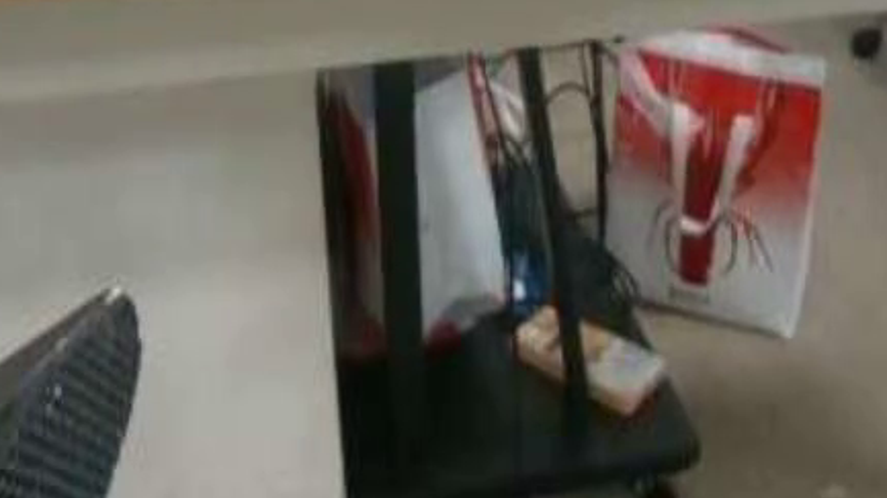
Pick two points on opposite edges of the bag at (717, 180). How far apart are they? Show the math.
True span: about 29.3 cm
Edges: (610, 171), (814, 189)
Apparent span = sqrt((814 - 610)^2 + (189 - 171)^2) = 205 px
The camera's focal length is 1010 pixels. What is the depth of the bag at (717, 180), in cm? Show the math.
Depth = focal length * true span / apparent span = 1010 * 29.3 / 205 = 144.4 cm
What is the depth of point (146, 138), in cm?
88.1
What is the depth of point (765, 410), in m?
1.30
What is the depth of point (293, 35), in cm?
22.4
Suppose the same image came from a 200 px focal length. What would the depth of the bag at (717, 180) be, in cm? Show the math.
Depth = focal length * true span / apparent span = 200 * 29.3 / 205 = 28.6 cm
